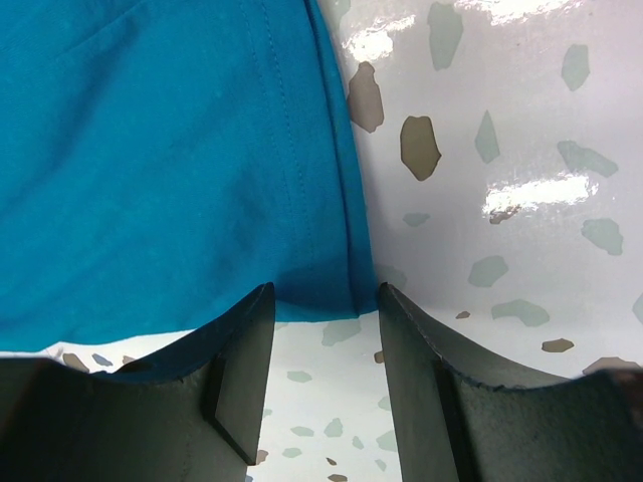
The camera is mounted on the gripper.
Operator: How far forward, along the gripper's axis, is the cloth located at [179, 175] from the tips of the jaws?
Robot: 3.2 cm
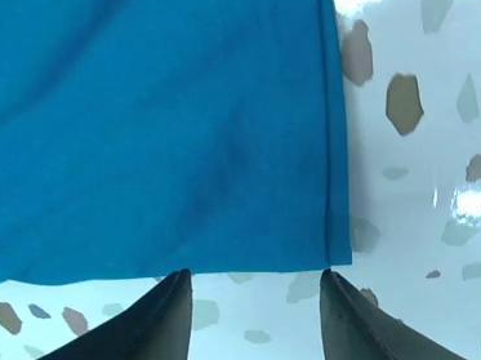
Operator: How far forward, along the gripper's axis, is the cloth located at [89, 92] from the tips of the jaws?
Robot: 8.5 cm
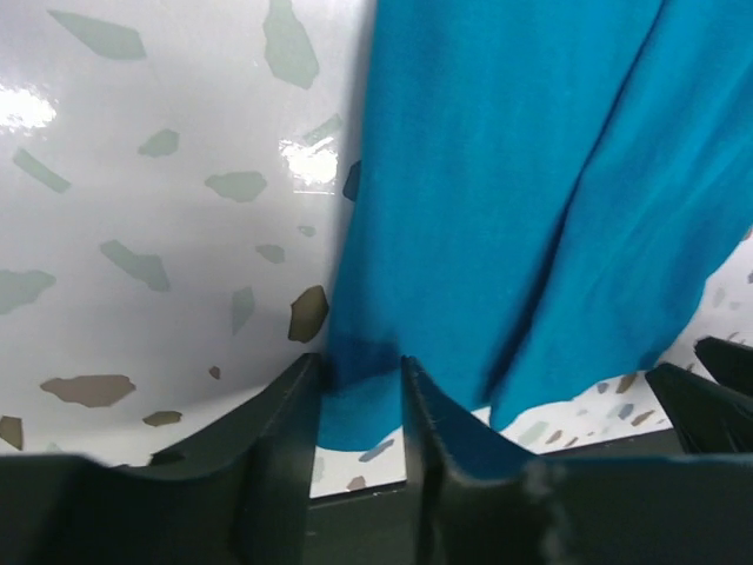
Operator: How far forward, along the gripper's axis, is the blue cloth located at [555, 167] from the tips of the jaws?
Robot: 4.6 cm
